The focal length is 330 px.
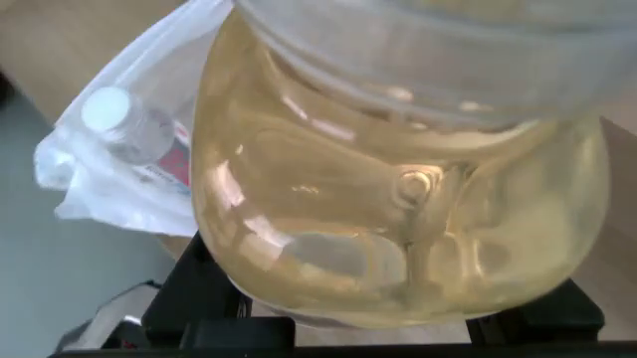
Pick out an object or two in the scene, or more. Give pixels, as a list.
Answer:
- bag [89,189]

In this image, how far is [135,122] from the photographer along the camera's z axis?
276 millimetres

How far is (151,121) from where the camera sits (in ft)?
0.956

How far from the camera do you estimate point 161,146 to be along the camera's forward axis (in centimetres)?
29.8

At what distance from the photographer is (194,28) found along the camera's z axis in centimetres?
35.3
